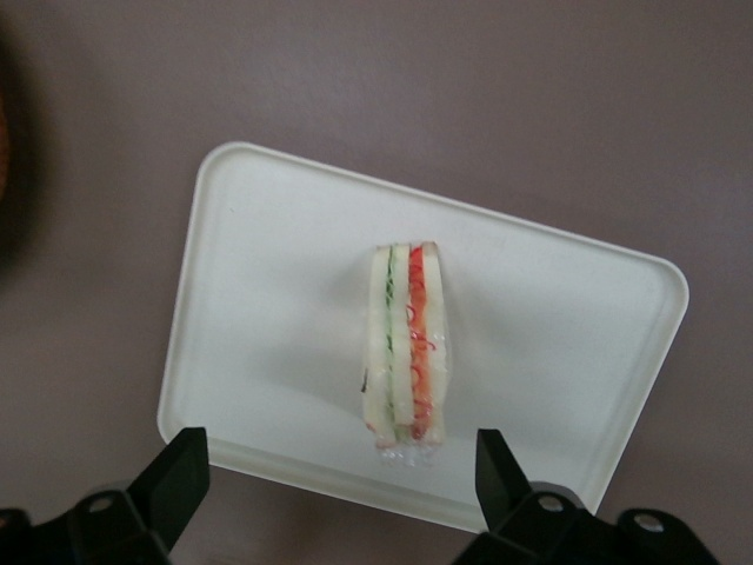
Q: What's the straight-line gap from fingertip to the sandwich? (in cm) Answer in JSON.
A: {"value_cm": 14.2}
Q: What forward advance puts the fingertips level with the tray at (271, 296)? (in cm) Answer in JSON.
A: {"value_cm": 20.4}
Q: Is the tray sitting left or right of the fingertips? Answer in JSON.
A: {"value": "left"}
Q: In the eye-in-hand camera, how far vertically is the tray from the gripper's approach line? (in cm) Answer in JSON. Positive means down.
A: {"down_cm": -1.3}
